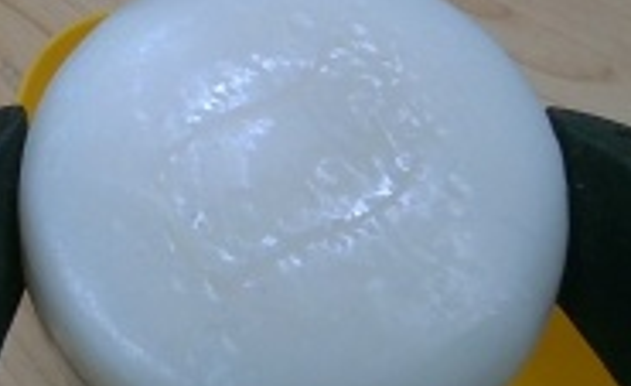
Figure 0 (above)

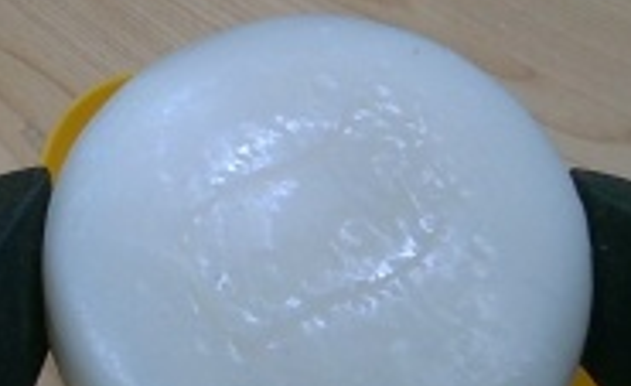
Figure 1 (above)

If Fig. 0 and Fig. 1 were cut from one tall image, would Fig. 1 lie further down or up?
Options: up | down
up

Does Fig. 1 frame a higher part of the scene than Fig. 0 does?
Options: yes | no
yes

